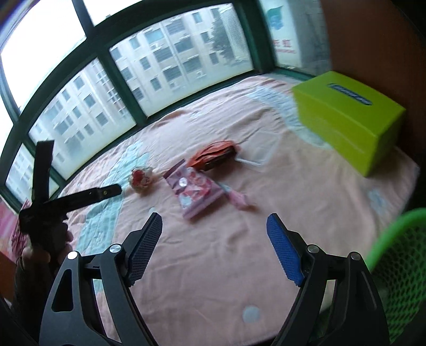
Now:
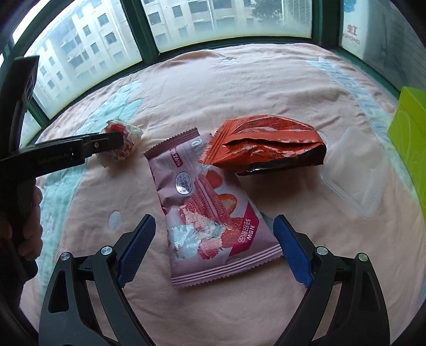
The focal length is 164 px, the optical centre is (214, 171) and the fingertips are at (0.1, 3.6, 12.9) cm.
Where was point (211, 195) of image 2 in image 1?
[193, 181]
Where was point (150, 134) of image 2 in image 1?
[160, 168]
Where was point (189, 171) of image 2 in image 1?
[184, 176]
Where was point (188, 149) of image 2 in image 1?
[182, 167]
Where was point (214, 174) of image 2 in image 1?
[193, 172]
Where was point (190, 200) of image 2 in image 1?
[186, 187]
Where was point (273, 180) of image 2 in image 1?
[221, 169]
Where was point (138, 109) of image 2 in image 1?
[148, 158]
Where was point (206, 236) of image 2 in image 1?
[194, 195]
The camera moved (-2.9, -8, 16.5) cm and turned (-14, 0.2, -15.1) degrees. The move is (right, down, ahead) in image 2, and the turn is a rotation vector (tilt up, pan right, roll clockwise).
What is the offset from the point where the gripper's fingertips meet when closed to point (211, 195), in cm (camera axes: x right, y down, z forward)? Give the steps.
Match in image 1: (193, 181)
Lens distortion: small
With the camera's turn undone = (193, 181) rotated by (14, -0.2, 15.1) degrees = (195, 135)
Disparity in y = 135 − 195 = -60 px
Pixels from centre = 135 − 171 = -36 px
Depth = (focal length × move down − pixels from centre × move ahead) / disparity = (164 × (-8) − (-36) × 16.5) / (-60) = (-1312 − (-594)) / (-60) = -718 / (-60) = 12.0 cm
Right of the camera = (x − centre x) × depth / focal length = (211 − 214) × 12.0 / 164 = -0.2 cm
Down from the camera = (y − centre y) × depth / focal length = (195 − 171) × 12.0 / 164 = 1.8 cm
Offset = (right, down, depth) − fingertips = (-0.2, 1.8, 12.0) − (0.1, 3.6, 12.9) = (-0.3, -1.8, -0.9) cm
Between the fingers? no
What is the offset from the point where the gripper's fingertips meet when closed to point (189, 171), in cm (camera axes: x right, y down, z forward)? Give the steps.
Match in image 1: (184, 176)
Lens distortion: small
With the camera's turn undone = (184, 176) rotated by (14, -0.2, 15.1) degrees = (188, 127)
Disparity in y = 127 − 171 = -44 px
Pixels from centre = 127 − 171 = -44 px
Depth = (focal length × move down − pixels from centre × move ahead) / disparity = (164 × (-8) − (-44) × 16.5) / (-44) = (-1312 − (-726)) / (-44) = -586 / (-44) = 13.3 cm
Right of the camera = (x − centre x) × depth / focal length = (189 − 214) × 13.3 / 164 = -2.0 cm
Down from the camera = (y − centre y) × depth / focal length = (171 − 171) × 13.3 / 164 = 0.0 cm
Offset = (right, down, depth) − fingertips = (-2.0, 0.0, 13.3) − (0.1, 3.6, 12.9) = (-2.1, -3.6, 0.4) cm
Between the fingers? no
